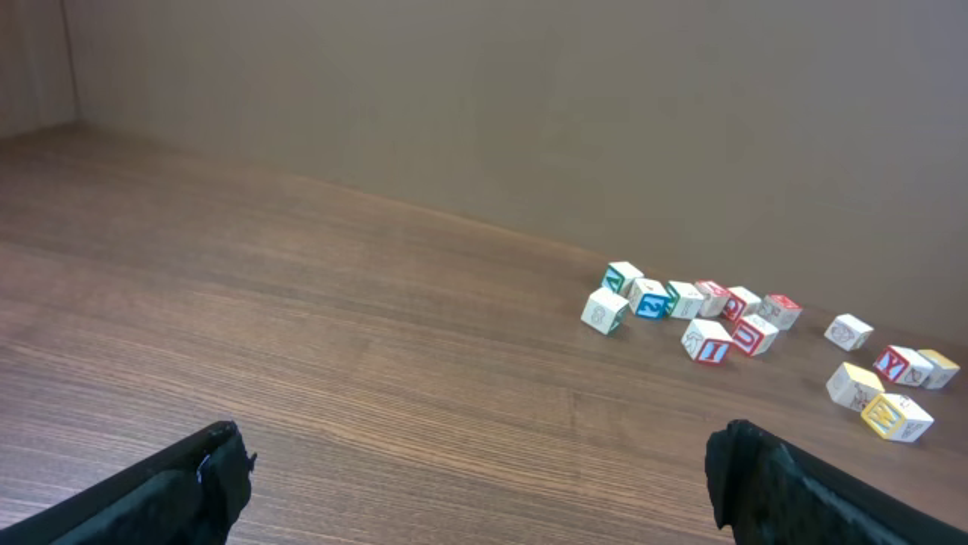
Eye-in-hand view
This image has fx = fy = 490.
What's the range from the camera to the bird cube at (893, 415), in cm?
about 42.6cm

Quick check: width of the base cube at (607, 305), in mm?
about 35mm

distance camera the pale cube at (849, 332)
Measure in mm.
about 556mm

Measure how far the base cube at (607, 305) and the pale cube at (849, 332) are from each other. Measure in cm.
about 31.7cm

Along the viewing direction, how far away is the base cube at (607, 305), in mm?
about 464mm

